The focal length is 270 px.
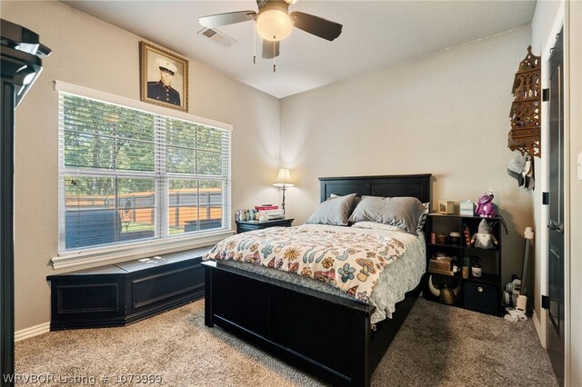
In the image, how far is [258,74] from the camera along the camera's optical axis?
12.6 ft

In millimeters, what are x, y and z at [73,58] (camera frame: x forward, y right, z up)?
(2506, -2028, 1258)

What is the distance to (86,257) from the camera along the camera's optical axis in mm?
2590

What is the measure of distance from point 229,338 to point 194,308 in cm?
79

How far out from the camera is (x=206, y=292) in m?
2.38

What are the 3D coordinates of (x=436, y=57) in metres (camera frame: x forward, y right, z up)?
(3.26, 1.77, 1.65)

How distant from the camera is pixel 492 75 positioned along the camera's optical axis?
9.57 ft

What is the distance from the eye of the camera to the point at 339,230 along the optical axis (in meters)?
2.85

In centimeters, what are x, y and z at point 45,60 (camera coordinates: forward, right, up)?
(232, -212, 115)

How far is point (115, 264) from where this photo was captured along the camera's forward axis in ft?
8.94

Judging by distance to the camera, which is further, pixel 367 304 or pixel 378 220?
pixel 378 220

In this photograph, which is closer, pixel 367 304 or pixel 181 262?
pixel 367 304

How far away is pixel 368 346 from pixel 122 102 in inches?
124

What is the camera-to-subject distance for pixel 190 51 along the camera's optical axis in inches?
128

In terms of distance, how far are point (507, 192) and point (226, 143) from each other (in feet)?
11.5

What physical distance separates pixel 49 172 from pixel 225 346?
2159mm

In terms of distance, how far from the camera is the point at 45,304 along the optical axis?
2357mm

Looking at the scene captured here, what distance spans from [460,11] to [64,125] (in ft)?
12.6

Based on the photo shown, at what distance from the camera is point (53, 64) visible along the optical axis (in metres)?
2.38

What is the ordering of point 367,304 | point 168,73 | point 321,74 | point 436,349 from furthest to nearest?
point 321,74, point 168,73, point 436,349, point 367,304

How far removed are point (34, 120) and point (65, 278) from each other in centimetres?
139

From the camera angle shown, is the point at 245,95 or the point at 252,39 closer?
the point at 252,39

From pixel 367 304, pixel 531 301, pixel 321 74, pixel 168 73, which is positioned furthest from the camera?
pixel 321 74
